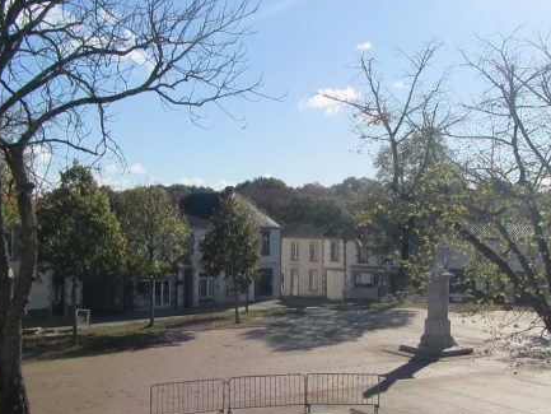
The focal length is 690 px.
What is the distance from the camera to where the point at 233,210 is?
3215cm

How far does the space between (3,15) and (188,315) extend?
2993cm

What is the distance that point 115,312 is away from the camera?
134 ft

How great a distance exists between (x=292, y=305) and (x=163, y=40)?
111ft

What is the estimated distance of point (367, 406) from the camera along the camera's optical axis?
1368cm

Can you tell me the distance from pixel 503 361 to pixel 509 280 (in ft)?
30.2

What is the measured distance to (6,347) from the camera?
9.65 metres

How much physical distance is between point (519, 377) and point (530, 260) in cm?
733

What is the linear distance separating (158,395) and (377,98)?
2260cm

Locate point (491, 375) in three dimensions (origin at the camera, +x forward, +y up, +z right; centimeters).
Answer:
(1714, -429, 551)

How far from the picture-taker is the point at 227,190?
46.5m

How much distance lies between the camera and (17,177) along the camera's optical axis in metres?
9.64

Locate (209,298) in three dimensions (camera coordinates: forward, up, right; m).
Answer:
(47.35, -6.24, -4.44)

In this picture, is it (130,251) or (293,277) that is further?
(293,277)

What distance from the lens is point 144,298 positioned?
138 feet

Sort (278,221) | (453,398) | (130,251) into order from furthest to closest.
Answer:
(278,221) → (130,251) → (453,398)

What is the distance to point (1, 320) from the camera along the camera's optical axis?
967 cm

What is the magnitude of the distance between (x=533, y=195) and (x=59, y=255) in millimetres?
20437

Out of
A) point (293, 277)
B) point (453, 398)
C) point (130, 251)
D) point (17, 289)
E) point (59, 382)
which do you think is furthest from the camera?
point (293, 277)

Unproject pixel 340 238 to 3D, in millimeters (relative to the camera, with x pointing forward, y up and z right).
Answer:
(54710, -2542, 5188)

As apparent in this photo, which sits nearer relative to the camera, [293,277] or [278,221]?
[293,277]

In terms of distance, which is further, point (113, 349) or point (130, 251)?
point (130, 251)

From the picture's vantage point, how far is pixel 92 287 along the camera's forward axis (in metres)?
41.7
